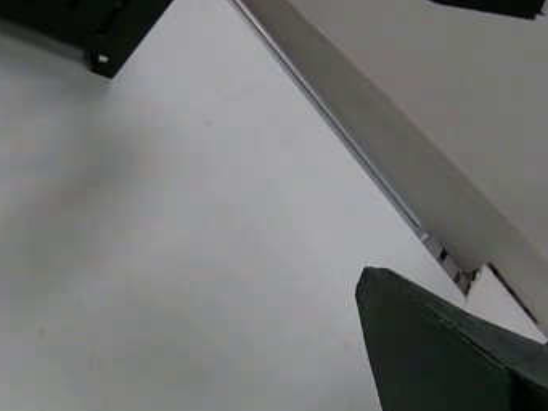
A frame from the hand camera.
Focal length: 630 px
* **the spot at (113, 236) depth:** 16.6 in
* **dist the spot at (113, 236) to the spot at (151, 71):** 7.5 in
* **the spot at (445, 384) depth value:** 4.1 in
